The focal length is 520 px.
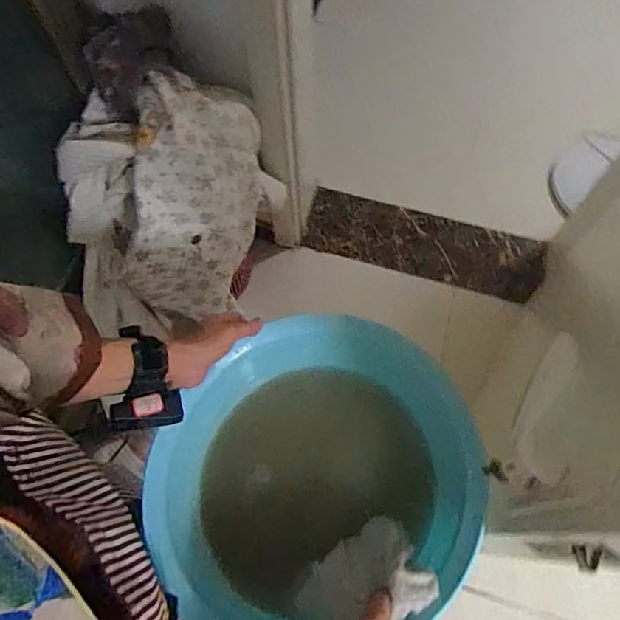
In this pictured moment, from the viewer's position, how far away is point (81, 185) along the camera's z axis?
1030 mm

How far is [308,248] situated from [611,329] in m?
0.883

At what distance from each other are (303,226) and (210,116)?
26.79 inches

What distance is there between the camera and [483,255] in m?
1.602

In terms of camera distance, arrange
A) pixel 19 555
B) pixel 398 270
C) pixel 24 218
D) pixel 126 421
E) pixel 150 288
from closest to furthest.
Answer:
pixel 19 555 < pixel 126 421 < pixel 150 288 < pixel 24 218 < pixel 398 270

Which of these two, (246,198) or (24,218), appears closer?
(246,198)

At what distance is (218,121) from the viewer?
994 mm

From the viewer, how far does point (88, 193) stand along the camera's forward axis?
1044mm

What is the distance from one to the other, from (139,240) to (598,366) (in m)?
1.154

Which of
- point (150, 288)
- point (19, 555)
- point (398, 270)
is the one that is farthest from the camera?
point (398, 270)

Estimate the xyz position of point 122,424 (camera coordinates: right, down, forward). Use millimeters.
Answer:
(-190, 115, 540)

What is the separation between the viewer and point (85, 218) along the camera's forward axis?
1089 millimetres

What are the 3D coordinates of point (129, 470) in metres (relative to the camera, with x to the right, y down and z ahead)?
(-0.191, 0.169, 0.567)

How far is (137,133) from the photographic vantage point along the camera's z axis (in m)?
0.929

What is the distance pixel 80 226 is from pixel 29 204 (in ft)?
0.733

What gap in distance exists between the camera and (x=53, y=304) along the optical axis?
1.499 ft

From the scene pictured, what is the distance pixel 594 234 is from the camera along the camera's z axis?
124.5cm

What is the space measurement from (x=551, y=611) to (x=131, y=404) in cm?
123.5

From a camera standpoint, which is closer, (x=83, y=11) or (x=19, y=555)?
(x=19, y=555)

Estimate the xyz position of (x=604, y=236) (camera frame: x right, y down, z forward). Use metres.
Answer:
(0.719, -0.180, 1.223)

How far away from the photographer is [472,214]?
2606mm

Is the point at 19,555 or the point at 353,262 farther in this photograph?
the point at 353,262
